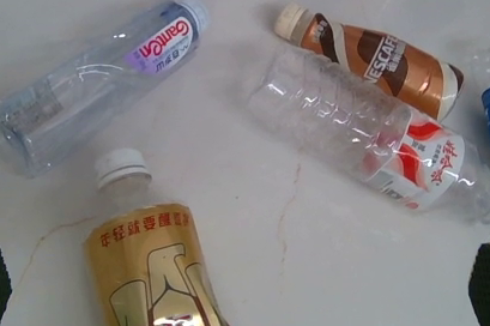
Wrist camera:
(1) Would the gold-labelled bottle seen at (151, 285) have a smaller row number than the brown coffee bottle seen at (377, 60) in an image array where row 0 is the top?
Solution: no
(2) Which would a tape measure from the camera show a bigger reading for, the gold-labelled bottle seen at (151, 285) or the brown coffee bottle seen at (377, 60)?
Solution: the brown coffee bottle
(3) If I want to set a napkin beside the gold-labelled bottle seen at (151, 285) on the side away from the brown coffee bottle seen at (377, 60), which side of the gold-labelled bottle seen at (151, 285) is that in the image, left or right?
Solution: left
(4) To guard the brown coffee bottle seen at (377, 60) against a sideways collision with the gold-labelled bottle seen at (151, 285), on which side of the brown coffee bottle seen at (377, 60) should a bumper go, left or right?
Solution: left
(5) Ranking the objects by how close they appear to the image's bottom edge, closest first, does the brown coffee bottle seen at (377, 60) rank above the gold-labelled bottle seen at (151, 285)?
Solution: no
